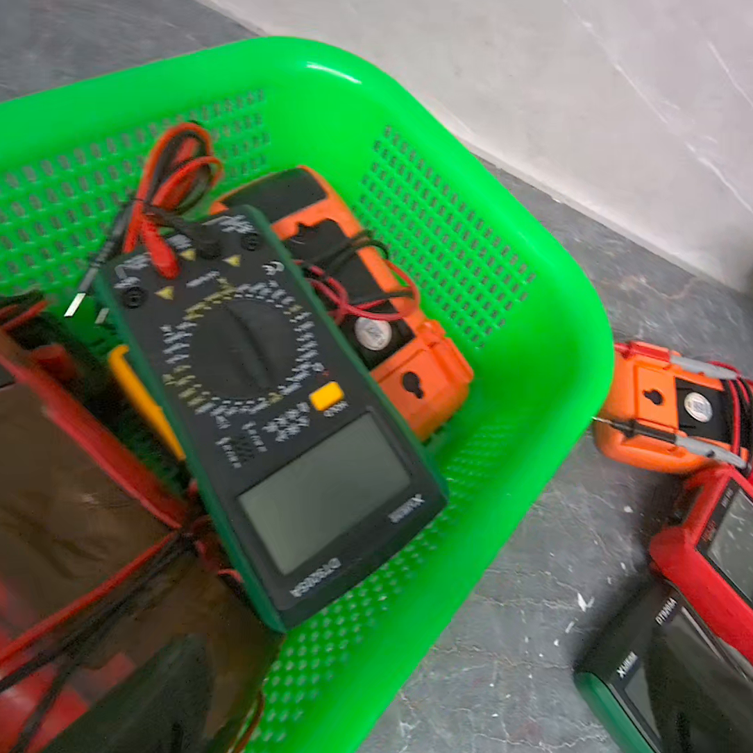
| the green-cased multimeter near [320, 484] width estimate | 3.1 in. |
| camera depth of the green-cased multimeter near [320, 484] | 7.5 in. |
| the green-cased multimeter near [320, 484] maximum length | 6.2 in. |
